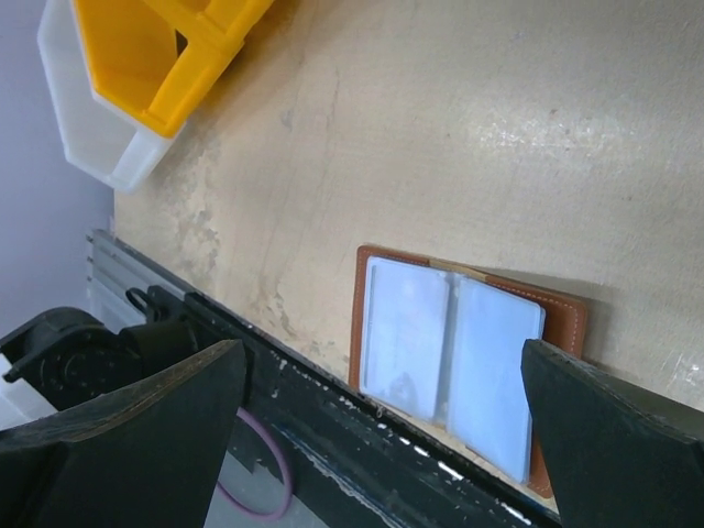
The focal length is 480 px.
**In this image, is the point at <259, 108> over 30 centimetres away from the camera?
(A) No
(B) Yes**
B

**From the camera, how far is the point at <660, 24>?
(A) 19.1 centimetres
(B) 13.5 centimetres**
A

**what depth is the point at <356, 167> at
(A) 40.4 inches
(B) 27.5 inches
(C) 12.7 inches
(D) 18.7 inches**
C

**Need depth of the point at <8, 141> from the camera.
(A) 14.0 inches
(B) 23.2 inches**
B

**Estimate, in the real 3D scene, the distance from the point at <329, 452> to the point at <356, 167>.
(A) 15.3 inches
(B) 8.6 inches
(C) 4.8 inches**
B

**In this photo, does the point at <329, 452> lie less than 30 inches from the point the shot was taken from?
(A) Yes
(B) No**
A

